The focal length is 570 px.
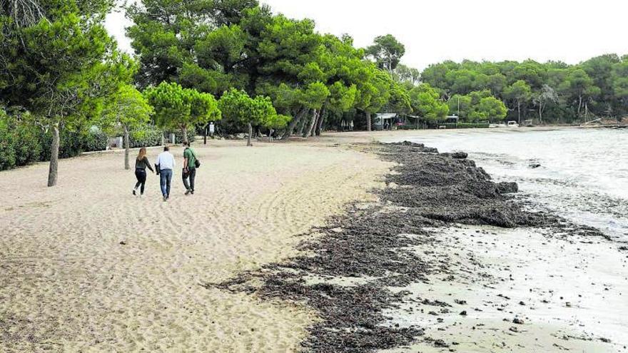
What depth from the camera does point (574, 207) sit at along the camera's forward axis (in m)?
18.4

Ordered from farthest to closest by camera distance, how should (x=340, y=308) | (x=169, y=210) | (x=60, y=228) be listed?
(x=169, y=210)
(x=60, y=228)
(x=340, y=308)

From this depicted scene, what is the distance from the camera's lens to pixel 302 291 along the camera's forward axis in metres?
8.59

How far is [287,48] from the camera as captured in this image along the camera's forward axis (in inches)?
2146

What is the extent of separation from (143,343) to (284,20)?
171 feet

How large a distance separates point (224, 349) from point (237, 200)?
33.7 ft

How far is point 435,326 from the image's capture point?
729 cm

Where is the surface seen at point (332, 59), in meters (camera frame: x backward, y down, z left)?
(-59.03, -12.03, -1.94)

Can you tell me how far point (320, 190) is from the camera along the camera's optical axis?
19.3m

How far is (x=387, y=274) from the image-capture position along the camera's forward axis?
962cm

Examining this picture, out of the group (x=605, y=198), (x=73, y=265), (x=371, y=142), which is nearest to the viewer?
(x=73, y=265)

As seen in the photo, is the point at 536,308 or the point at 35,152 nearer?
the point at 536,308

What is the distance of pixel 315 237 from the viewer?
12.3 metres

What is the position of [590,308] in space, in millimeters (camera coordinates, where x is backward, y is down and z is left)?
(-8266, 1900, -3980)

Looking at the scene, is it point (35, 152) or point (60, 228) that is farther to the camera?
point (35, 152)

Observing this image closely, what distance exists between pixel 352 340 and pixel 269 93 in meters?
47.9

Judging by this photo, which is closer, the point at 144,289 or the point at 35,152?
the point at 144,289

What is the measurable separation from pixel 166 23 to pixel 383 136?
1162 inches

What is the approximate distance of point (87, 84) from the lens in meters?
8.61

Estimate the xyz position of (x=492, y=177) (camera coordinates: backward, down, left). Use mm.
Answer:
(-27547, 68, -8540)

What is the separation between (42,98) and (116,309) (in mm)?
3027

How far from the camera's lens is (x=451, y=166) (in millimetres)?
28516

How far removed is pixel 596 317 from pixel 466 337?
2233 millimetres
